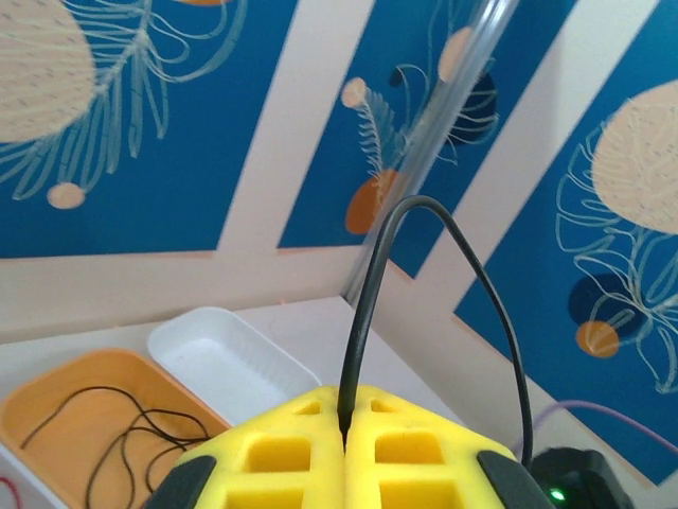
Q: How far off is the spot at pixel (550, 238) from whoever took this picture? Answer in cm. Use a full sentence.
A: By my estimate, the spot at pixel (550, 238) is 72.9cm from the camera.
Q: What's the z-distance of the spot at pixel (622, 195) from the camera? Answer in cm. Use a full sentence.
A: The camera is separated from the spot at pixel (622, 195) by 65.5cm.
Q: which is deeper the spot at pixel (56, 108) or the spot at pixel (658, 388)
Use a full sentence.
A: In this photo, of the spot at pixel (56, 108) and the spot at pixel (658, 388), the more distant one is the spot at pixel (658, 388).
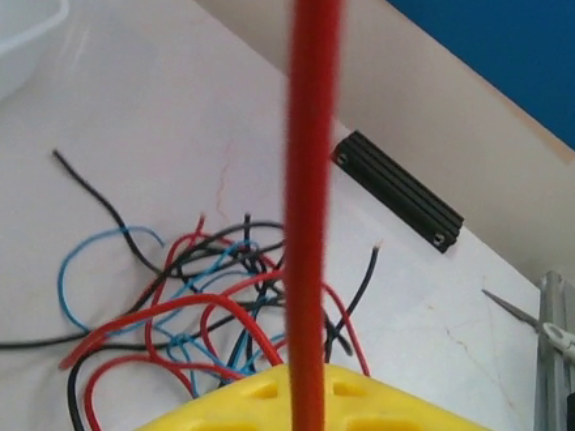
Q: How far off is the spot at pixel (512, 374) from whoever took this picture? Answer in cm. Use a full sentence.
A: By my estimate, the spot at pixel (512, 374) is 42.4cm from the camera.
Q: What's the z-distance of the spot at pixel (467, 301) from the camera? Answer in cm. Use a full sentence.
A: The camera is separated from the spot at pixel (467, 301) by 46.7cm.
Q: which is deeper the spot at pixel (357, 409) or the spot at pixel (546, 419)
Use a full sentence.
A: In this photo, of the spot at pixel (357, 409) and the spot at pixel (546, 419), the more distant one is the spot at pixel (546, 419).
